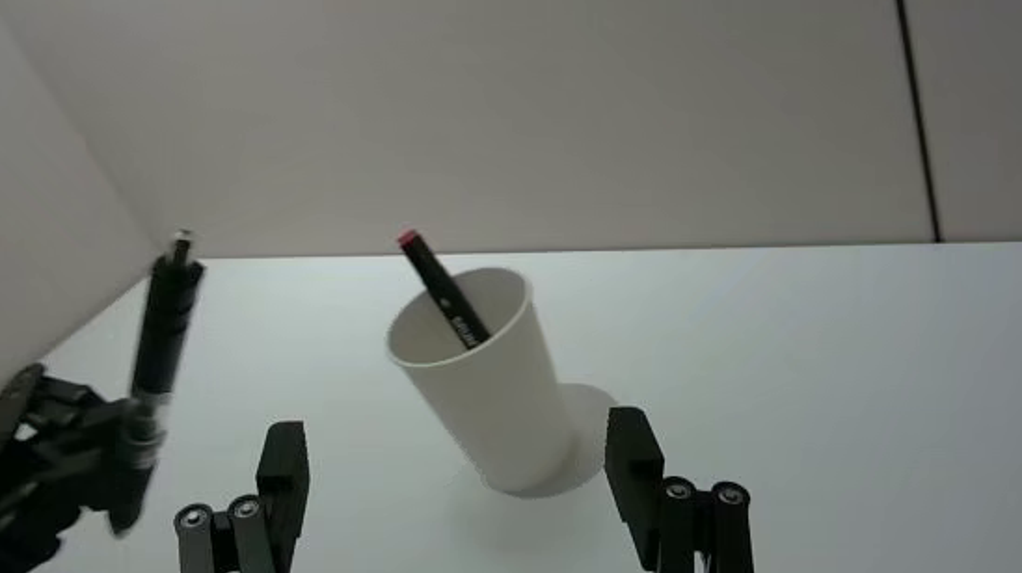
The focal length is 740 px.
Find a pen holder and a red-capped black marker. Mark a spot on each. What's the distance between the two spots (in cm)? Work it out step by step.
Pen holder: pixel (494, 397), depth ≈ 38.9 cm
Red-capped black marker: pixel (453, 304), depth ≈ 43.2 cm
Offset in the image plane ≈ 4.9 cm
Depth offset = 43.2 - 38.9 = 4.3 cm
Distance = √(offset in the image plane² + depth offset²) = √(4.9² + 4.3²) = 6.5 cm
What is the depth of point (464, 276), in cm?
44.2
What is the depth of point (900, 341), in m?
0.414
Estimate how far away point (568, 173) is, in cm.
59.7
